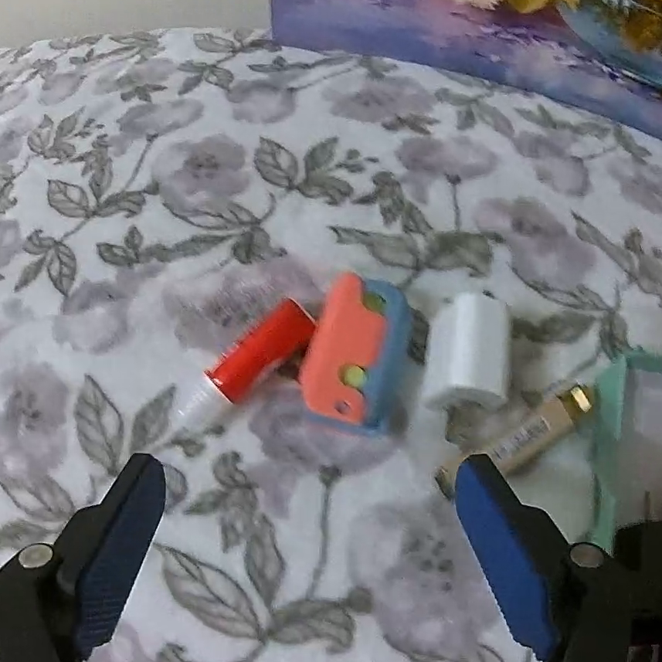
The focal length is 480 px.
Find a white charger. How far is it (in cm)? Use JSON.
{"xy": [470, 334], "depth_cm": 18.6}
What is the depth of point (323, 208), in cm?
26.9
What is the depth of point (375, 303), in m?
0.219
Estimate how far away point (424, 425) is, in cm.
21.2
